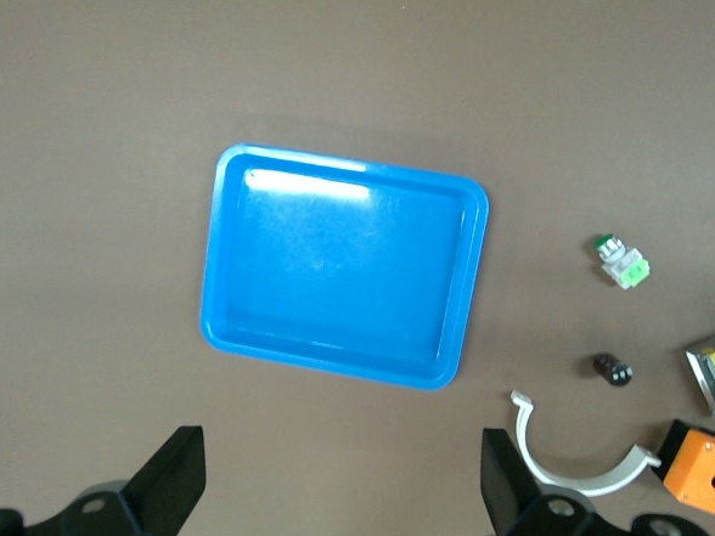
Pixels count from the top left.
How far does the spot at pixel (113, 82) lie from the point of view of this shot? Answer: 617mm or so.
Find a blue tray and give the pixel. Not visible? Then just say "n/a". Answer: (344, 264)
